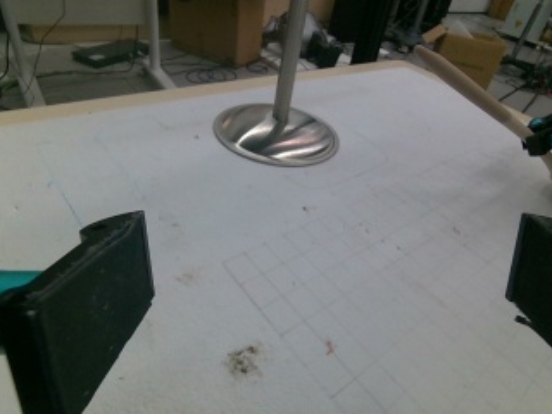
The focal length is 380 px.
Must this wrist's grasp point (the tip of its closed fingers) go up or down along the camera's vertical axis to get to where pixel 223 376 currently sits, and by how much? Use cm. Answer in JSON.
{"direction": "down", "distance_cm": 9.0}

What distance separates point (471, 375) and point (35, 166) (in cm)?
38.4

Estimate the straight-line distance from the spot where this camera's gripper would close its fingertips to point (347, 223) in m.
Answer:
0.23

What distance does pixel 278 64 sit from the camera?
7.800 feet

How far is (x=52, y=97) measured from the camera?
1713mm

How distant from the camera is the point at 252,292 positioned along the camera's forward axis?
264 millimetres

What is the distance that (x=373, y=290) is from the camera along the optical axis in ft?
0.92

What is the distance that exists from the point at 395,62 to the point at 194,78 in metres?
1.59

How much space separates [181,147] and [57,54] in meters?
2.15

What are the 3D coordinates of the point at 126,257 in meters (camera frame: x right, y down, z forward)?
(-0.029, 0.010, 0.075)

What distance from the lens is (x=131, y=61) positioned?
6.994 ft

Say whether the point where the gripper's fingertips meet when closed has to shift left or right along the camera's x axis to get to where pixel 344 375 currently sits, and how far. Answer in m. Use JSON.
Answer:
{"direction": "right", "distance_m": 0.027}

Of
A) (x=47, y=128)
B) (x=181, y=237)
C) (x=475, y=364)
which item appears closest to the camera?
(x=475, y=364)

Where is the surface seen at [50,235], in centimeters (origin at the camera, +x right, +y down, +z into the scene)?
(-16.4, 2.1, 28.0)

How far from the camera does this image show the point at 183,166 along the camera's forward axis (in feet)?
1.21

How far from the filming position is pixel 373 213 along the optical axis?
0.36 m

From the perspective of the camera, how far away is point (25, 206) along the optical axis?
29.9 cm

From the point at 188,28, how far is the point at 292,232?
2396 millimetres

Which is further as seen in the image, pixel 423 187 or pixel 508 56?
pixel 508 56

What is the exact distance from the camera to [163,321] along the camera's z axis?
237mm

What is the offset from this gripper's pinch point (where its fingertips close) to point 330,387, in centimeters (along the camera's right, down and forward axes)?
(1.8, 9.9, 10.5)

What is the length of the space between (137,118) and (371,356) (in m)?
0.35

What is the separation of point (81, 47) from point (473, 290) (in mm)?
2426

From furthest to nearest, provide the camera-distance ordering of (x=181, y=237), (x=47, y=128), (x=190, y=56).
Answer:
(x=190, y=56), (x=47, y=128), (x=181, y=237)

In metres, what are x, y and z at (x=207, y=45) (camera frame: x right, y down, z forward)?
(-0.424, -1.011, 2.362)

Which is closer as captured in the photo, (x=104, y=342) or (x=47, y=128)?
(x=104, y=342)

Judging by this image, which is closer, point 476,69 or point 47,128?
point 47,128
